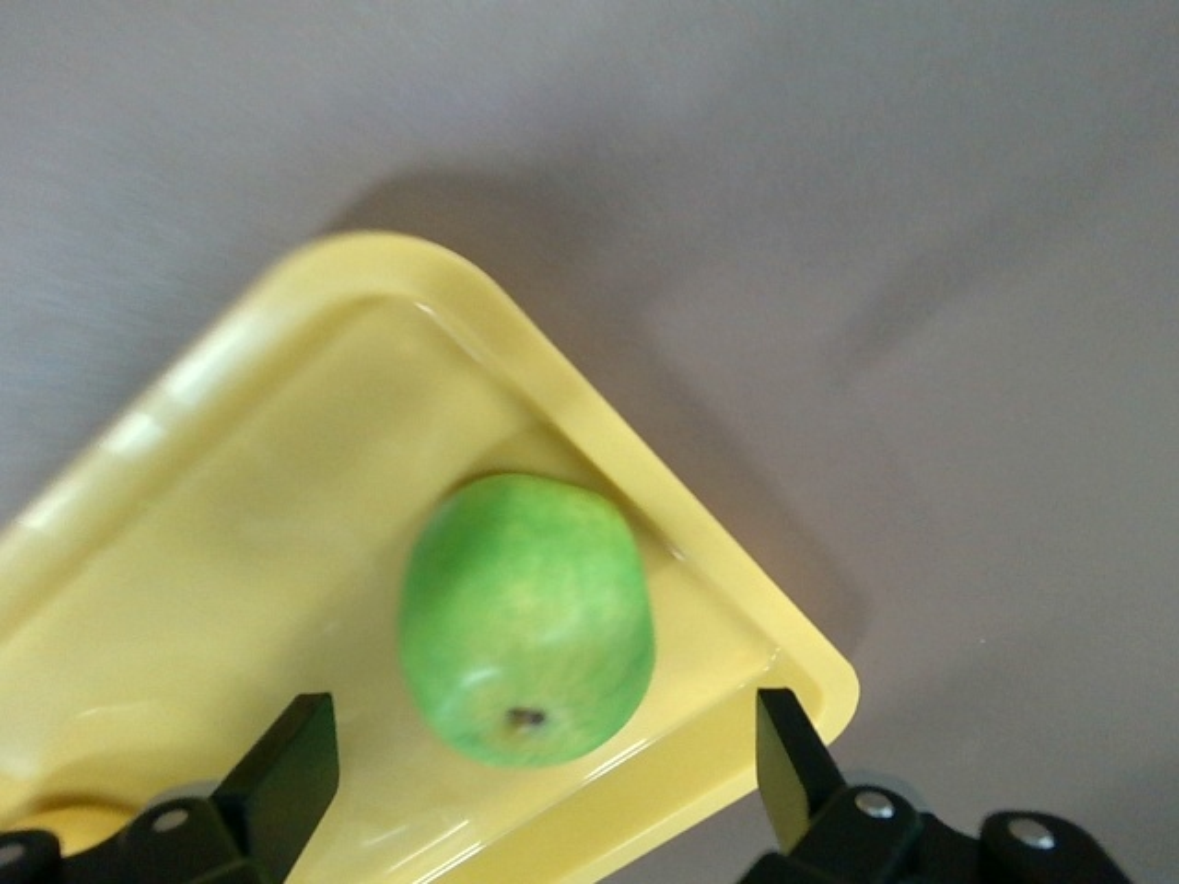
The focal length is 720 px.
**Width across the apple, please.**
~7.5 cm

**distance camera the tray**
~18.1 cm

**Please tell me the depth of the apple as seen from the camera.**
~18.7 cm

